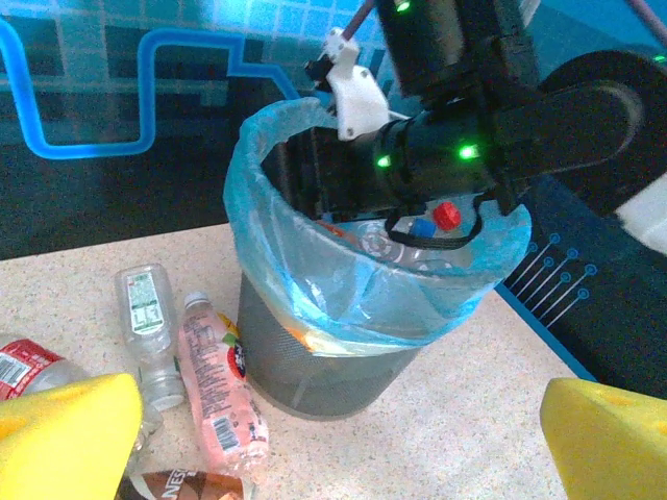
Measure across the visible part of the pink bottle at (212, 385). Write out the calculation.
Physical size ≈ 5.8 cm
Edge pixels: (188, 392), (244, 376)
Apparent size = sqrt((244 - 188)^2 + (392 - 376)^2) = 58 px
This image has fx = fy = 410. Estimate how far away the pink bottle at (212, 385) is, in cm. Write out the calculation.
Depth = focal length * physical size / apparent size = 410 * 5.8 / 58 = 41.0 cm
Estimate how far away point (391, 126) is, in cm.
26.2
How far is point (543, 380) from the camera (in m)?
0.616
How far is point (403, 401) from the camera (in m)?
0.525
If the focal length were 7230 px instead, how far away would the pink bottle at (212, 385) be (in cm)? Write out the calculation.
Depth = focal length * physical size / apparent size = 7230 * 5.8 / 58 = 723.0 cm
